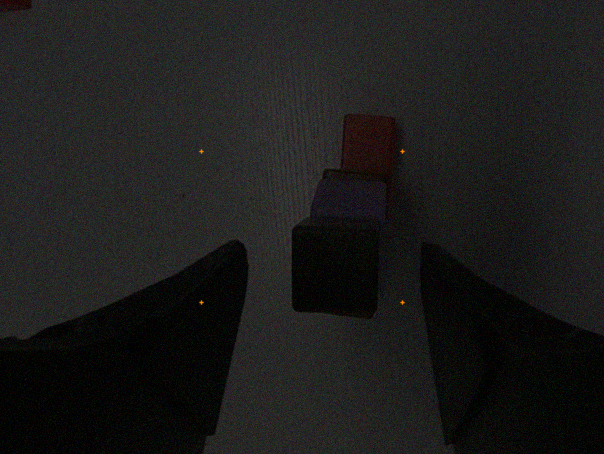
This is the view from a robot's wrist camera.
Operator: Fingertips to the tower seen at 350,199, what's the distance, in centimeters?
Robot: 4.2 cm
